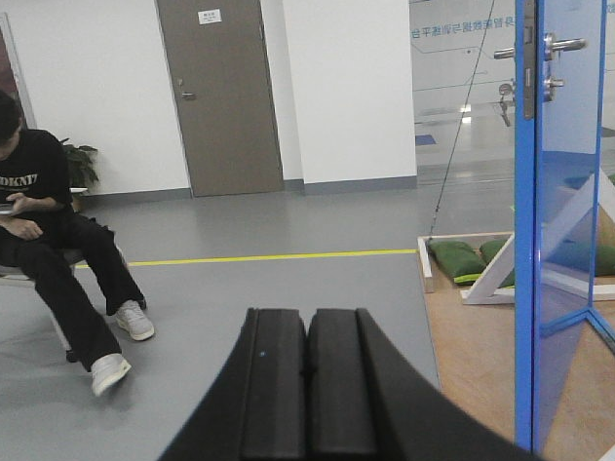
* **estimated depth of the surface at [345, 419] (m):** 0.08
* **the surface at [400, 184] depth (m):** 4.09
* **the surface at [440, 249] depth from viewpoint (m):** 2.49
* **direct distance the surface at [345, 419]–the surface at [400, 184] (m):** 4.10
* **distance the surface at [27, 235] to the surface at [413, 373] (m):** 2.02
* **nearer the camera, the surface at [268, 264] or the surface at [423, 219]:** surface at [268, 264]
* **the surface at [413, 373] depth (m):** 0.09
